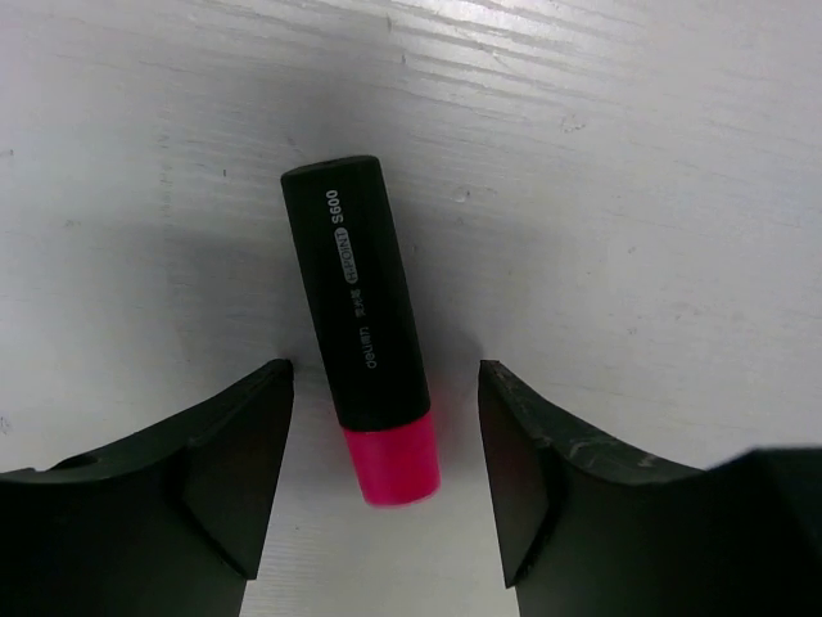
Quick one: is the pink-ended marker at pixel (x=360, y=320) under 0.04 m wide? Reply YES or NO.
YES
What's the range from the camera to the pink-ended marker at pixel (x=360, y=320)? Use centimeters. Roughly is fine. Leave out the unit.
13
